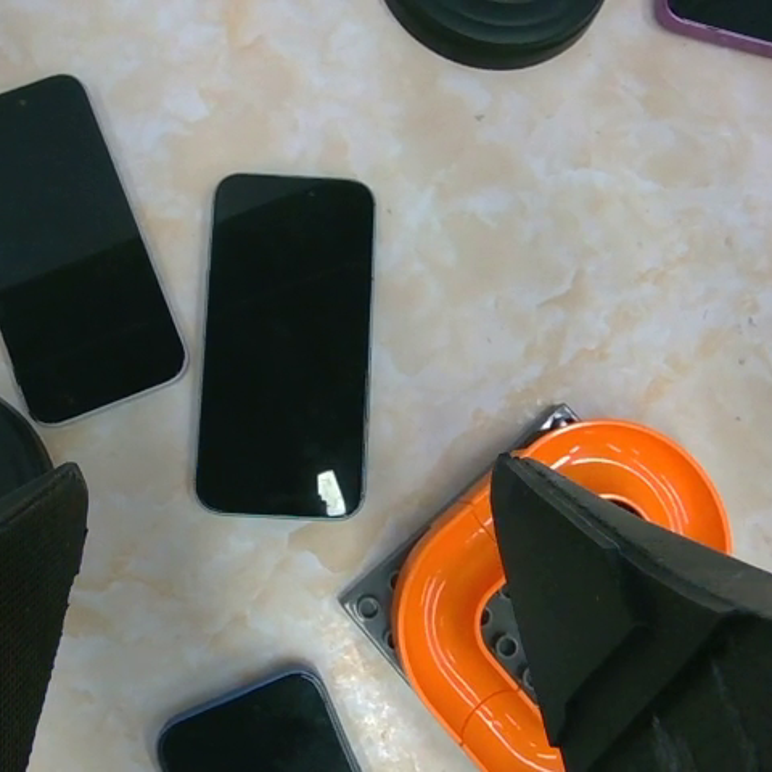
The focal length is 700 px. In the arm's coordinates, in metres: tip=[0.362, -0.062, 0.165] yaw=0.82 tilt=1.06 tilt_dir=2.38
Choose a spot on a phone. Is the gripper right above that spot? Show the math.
Phone: pixel (287, 343)
Where the gripper would land: (289, 499)
Offset right in the image ≈ -0.001 m
Offset up in the image ≈ 0.066 m
Image right, in the arm's axes = (cos(yaw), sin(yaw)) = (cos(0.82), sin(0.82)) = (0.682, 0.731)
Image up, in the arm's axes = (-sin(yaw), cos(yaw)) = (-0.731, 0.682)
Move = offset right × image right + offset up × image up = -0.001 × (0.682, 0.731) + 0.066 × (-0.731, 0.682) = (-0.049, 0.044) m
New position = tip + move = (0.362, -0.062) + (-0.049, 0.044) = (0.313, -0.018) m
Length of the move = √((-0.049)² + 0.044²) = 0.066 m
Lined up (within 0.02 m)? 0.066 ≥ 0.02, so no
